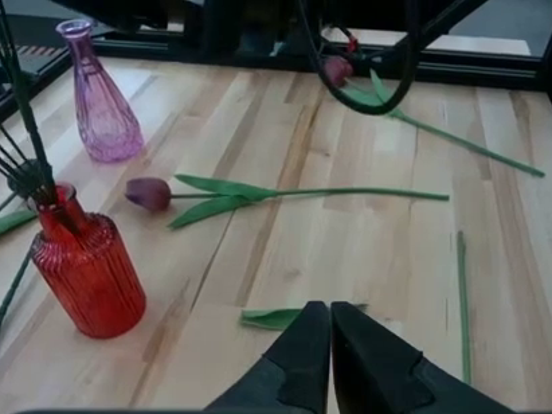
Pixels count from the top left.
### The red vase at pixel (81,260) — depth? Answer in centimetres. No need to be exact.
That's 29 centimetres.

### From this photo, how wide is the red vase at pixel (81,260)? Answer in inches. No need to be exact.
2 inches, roughly.

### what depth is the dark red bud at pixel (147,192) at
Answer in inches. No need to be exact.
Its depth is about 17 inches.

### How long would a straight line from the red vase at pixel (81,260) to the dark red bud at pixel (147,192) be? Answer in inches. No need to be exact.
About 6 inches.

